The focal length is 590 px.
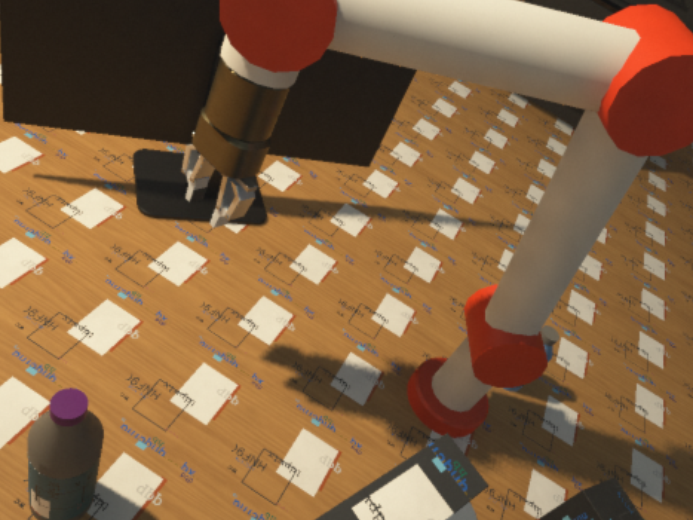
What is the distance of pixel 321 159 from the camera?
106.7 cm

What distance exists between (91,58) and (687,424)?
117.3 centimetres

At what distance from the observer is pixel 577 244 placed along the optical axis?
63.4 centimetres

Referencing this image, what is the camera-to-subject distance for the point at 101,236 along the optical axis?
88.7 cm

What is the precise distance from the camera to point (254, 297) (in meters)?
0.915

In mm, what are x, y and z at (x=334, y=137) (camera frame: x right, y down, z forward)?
(-21, -213, 1038)

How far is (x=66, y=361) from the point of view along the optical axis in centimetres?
72.9

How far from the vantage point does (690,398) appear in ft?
3.760

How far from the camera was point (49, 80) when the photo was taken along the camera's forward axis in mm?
821

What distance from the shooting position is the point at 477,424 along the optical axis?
33.88 inches

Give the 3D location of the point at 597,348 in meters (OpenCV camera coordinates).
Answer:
(0.487, 0.172, 1.147)

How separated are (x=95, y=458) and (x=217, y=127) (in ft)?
1.086

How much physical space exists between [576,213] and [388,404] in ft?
1.335

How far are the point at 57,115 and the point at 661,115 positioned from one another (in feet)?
2.552

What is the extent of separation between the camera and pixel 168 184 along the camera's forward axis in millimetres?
1005

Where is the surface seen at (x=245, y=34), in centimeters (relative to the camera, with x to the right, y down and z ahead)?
(-8.3, -18.5, 49.1)
